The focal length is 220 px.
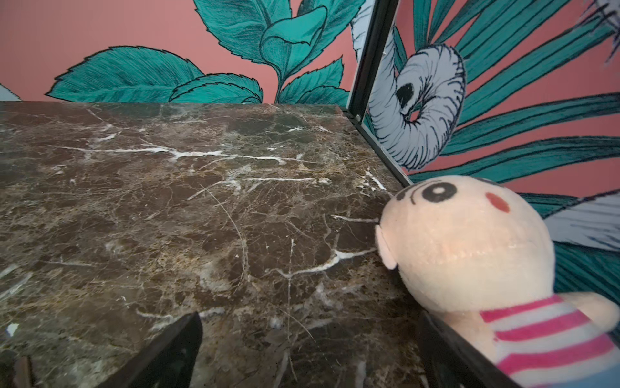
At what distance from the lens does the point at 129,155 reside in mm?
265

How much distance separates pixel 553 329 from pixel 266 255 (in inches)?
7.41

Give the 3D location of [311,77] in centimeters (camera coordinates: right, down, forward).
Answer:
(0.8, -23.5, 44.1)

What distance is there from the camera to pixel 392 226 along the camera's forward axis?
0.517 ft

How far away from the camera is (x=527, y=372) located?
10.5 centimetres

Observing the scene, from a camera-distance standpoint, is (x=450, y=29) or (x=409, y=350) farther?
(x=450, y=29)

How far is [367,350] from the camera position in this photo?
0.518ft

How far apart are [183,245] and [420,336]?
190 mm

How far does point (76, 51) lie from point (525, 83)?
588 millimetres

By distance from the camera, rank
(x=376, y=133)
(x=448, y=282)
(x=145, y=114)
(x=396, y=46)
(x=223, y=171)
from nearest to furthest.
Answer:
(x=448, y=282) < (x=223, y=171) < (x=145, y=114) < (x=396, y=46) < (x=376, y=133)

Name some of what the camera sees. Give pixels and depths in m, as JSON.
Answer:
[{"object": "plush doll", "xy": [469, 251], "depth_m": 0.127}]

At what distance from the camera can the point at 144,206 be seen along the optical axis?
217mm

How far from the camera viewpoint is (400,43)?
0.375 metres

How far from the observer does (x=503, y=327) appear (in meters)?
0.117

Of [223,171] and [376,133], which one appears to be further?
[376,133]

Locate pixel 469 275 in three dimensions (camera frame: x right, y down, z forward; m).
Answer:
(0.094, 0.040, 0.126)

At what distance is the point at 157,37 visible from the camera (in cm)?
34.2

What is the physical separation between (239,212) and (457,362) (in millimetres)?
203
